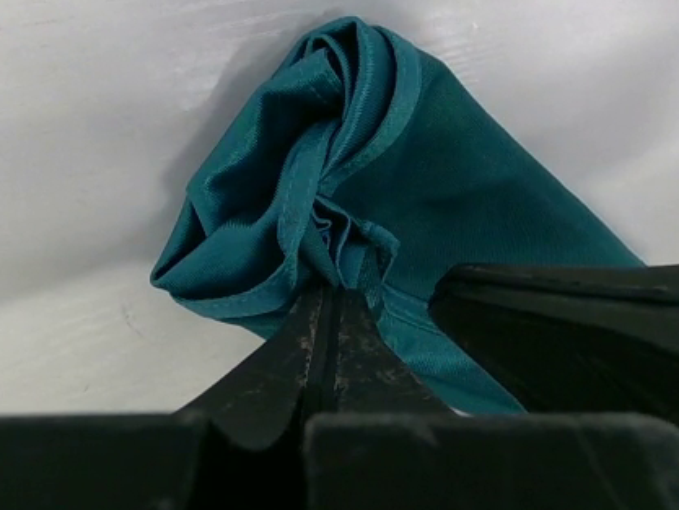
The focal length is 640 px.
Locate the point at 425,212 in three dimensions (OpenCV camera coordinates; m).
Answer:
(0.025, -0.012, 0.185)

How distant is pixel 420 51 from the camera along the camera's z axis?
16.1 cm

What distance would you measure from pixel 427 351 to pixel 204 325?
0.067m

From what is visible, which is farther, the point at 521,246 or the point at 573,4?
the point at 521,246

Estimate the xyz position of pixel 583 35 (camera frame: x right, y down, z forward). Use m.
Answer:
(0.076, -0.068, 0.192)

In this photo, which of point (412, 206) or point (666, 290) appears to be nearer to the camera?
point (666, 290)

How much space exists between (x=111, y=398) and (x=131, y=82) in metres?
0.090

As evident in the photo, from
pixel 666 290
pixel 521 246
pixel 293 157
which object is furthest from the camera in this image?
pixel 521 246

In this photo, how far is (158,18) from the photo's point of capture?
13.9 centimetres

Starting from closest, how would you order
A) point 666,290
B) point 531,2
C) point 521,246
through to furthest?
1. point 666,290
2. point 531,2
3. point 521,246

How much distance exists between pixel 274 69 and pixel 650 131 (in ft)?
0.483

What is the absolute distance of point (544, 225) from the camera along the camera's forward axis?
0.206 metres

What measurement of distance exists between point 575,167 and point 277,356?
156 millimetres

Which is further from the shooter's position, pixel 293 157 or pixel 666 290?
pixel 293 157

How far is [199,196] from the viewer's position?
0.150 meters

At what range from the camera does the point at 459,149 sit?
17.8 cm

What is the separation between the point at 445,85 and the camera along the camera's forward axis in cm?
16.7

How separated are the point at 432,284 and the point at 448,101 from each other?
0.057 meters

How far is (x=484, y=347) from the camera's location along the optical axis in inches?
5.66

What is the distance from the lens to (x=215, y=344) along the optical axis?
18.9cm

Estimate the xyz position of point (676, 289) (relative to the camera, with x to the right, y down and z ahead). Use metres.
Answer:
(0.066, 0.007, 0.123)

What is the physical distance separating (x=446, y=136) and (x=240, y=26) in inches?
2.46

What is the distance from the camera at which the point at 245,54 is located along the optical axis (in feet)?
0.495
